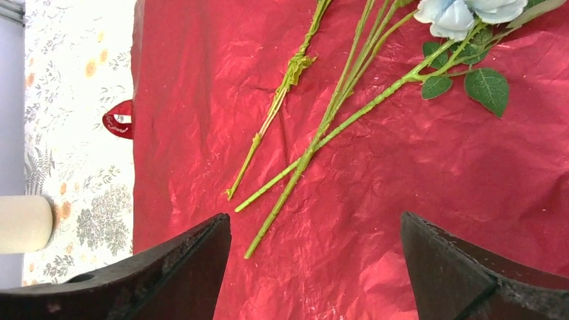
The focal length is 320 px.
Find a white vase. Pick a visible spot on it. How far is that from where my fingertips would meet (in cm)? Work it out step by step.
Where the fingertips would meet: at (314, 220), depth ≈ 14.9 cm
White vase: at (24, 210), depth ≈ 52.1 cm
Forward = object depth - fingertip depth = 52.1 - 14.9 = 37.2 cm
Right of the fingertips ≈ -48.0 cm
Down from the fingertips ≈ 3.0 cm
Total distance = sqrt(forward^2 + right^2 + down^2) = sqrt(37.2^2 + (-48.0)^2 + 3.0^2) = 60.8 cm
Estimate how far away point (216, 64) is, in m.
0.36
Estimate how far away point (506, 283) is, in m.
0.07
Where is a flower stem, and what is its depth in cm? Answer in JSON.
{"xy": [301, 60], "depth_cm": 30.1}
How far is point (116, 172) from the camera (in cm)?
47.1
